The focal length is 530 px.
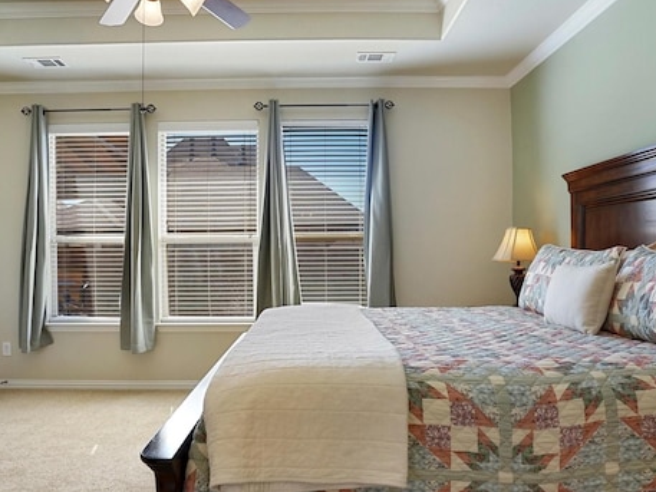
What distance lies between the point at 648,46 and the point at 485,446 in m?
2.33

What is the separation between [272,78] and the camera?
434 centimetres

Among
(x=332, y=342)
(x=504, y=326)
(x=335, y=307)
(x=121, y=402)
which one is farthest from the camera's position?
(x=121, y=402)

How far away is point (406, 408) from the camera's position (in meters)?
1.39

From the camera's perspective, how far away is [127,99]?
173 inches

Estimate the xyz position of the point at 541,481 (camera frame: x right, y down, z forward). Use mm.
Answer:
(569, 629, 1408)

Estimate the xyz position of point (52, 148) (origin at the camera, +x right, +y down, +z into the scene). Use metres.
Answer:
(-2.34, -0.83, 4.42)

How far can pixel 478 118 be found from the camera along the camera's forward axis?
445 cm

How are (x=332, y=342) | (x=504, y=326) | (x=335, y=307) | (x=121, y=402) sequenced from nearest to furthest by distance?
(x=332, y=342), (x=504, y=326), (x=335, y=307), (x=121, y=402)

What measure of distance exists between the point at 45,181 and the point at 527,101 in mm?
3888

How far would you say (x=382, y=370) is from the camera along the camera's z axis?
1.45m

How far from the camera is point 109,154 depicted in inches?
174

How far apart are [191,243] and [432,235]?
6.64ft

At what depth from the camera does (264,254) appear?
166 inches

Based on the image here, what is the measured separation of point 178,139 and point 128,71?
2.12 feet

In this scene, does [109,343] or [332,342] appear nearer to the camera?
[332,342]

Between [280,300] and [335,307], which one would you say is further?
[280,300]

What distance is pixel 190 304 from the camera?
14.5 ft

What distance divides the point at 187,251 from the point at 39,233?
1.19 meters

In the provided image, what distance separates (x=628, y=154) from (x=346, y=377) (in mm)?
2163

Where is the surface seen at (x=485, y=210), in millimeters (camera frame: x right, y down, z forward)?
(1303, -294, 4431)

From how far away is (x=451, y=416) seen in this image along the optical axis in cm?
141

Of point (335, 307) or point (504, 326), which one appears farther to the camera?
point (335, 307)
